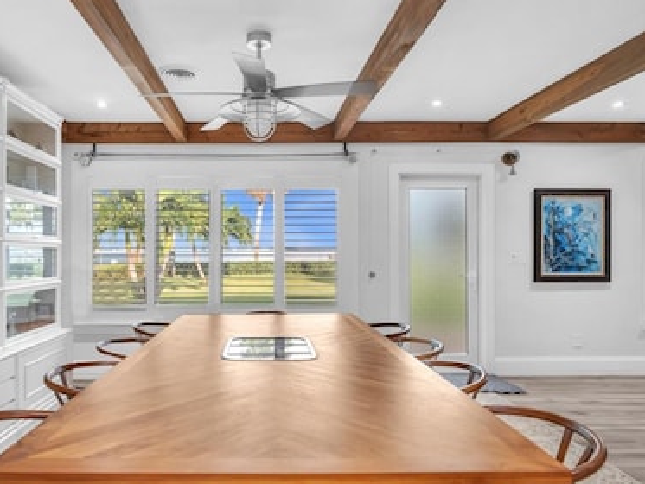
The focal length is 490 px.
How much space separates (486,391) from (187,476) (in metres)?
4.08

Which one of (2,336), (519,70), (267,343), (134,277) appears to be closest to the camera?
(267,343)

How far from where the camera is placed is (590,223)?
542cm

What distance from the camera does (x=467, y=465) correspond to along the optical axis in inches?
42.8

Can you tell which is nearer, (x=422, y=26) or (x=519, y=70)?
(x=422, y=26)

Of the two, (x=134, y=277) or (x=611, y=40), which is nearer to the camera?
(x=611, y=40)

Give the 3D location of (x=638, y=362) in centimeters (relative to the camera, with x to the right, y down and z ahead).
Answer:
(314, 123, 543)

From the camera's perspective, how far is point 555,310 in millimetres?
5360

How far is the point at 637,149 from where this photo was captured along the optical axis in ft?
18.1

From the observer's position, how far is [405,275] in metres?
5.18

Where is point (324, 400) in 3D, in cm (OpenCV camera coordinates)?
(0, 48, 150)

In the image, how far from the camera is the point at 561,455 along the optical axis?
1591 mm

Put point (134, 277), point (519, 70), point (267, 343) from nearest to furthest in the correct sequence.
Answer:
point (267, 343), point (519, 70), point (134, 277)

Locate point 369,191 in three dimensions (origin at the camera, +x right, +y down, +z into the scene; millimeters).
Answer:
(433, -504, 5099)

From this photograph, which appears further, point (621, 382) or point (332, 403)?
point (621, 382)

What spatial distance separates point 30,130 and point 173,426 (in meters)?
3.38

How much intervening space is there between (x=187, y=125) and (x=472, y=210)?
3019 mm

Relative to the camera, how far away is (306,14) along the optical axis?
2662mm

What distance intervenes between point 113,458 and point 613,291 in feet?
18.2

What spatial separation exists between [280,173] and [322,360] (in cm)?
320

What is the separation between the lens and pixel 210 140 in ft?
16.1

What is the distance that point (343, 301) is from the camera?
16.5 feet

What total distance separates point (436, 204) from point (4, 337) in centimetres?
409
